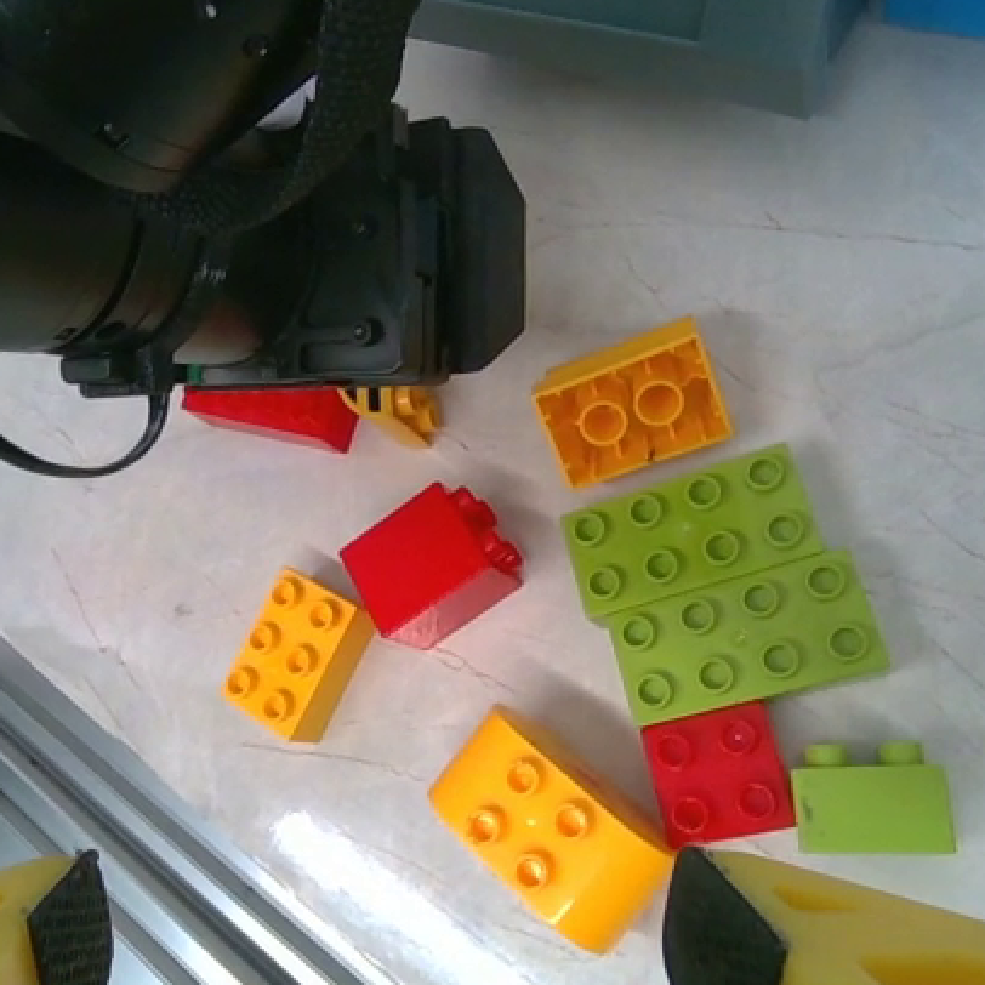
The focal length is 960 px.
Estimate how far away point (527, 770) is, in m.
0.24
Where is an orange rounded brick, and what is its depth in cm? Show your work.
Pixel: (551, 828)
Edge pixels: (455, 758), (642, 908)
Apparent size = sqrt((642 - 455)^2 + (908 - 758)^2) = 240 px
Physical size: about 5.9 cm
Depth = focal length * physical size / apparent size = 960 * 5.9 / 240 = 23.6 cm
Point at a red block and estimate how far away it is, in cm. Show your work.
Pixel: (433, 564)
Edge pixels: (395, 511), (469, 622)
Apparent size = sqrt((469 - 395)^2 + (622 - 511)^2) = 133 px
Physical size: about 4.1 cm
Depth = focal length * physical size / apparent size = 960 * 4.1 / 133 = 29.6 cm
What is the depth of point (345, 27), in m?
0.12
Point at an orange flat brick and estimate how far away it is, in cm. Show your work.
Pixel: (299, 653)
Edge pixels: (264, 724), (334, 591)
Apparent size = sqrt((334 - 264)^2 + (724 - 591)^2) = 150 px
Physical size: about 4.7 cm
Depth = focal length * physical size / apparent size = 960 * 4.7 / 150 = 30.1 cm
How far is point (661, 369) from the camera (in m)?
0.26
